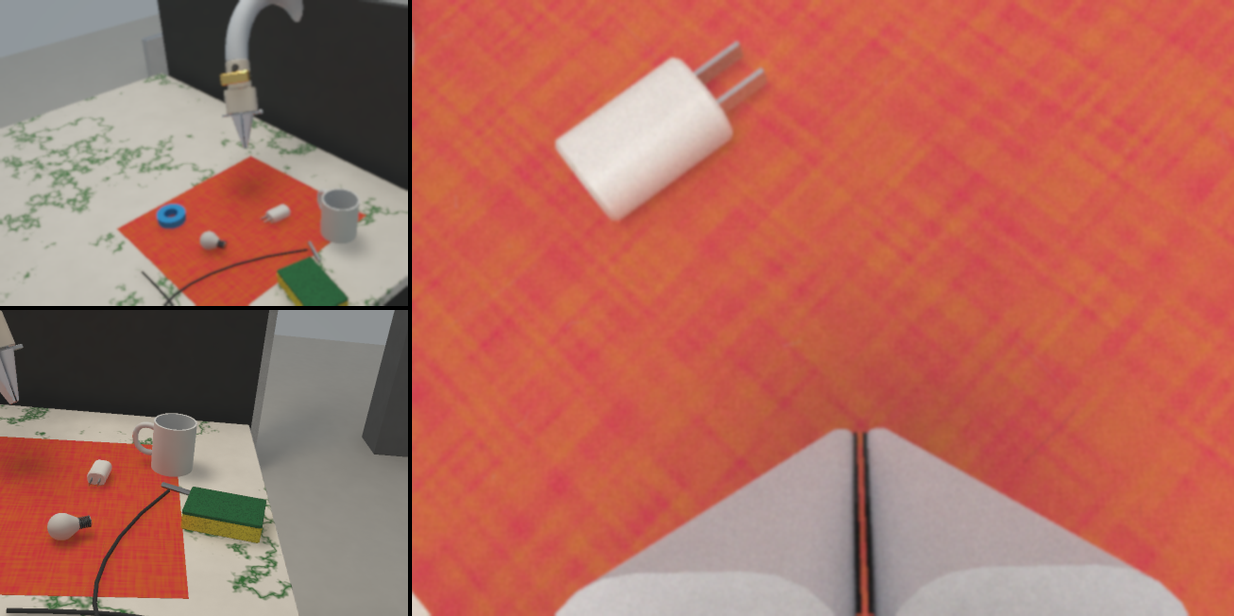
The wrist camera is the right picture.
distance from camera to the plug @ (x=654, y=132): 10.8 inches
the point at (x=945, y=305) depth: 10.6 inches
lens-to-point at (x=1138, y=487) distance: 9.7 inches
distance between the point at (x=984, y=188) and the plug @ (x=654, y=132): 3.8 inches
